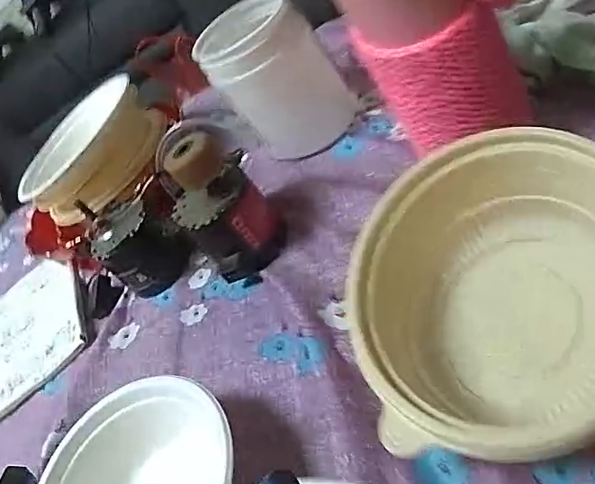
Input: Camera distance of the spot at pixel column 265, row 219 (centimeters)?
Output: Approx. 35.2 cm.
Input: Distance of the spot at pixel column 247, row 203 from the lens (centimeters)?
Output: Approx. 34.0 cm.
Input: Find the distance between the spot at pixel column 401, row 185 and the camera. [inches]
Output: Approx. 10.0 in.
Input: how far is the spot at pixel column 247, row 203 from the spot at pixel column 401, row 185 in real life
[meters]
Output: Approx. 0.116 m.
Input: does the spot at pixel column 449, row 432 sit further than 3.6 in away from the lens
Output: Yes.
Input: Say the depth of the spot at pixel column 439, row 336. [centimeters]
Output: Approx. 25.1 cm.
